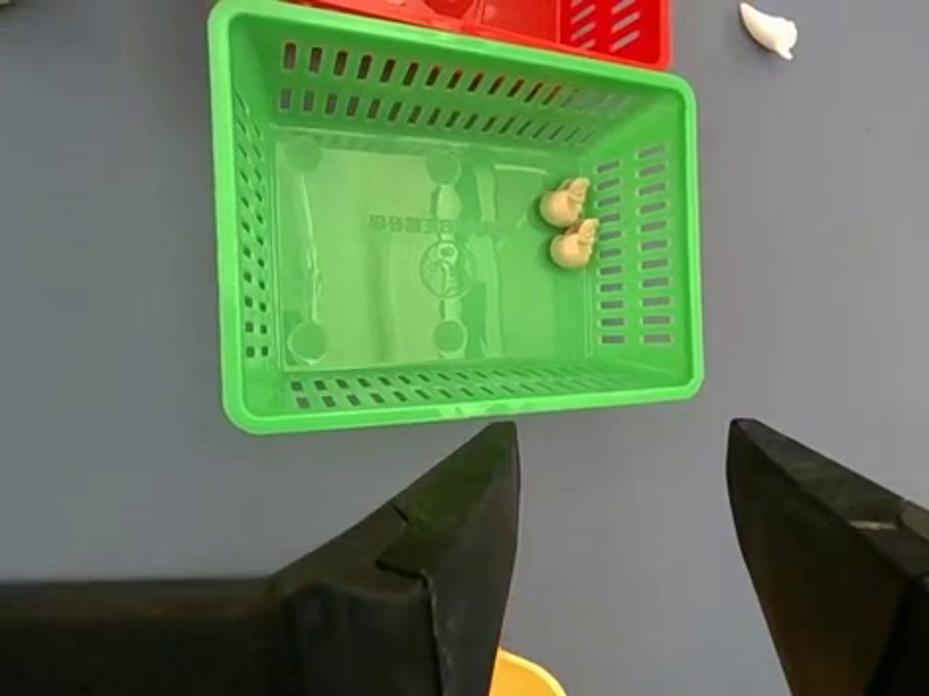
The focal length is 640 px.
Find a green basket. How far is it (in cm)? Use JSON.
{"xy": [403, 314], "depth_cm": 23.5}
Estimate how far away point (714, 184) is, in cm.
30.4
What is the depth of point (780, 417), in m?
0.320
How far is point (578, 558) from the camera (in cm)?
26.7
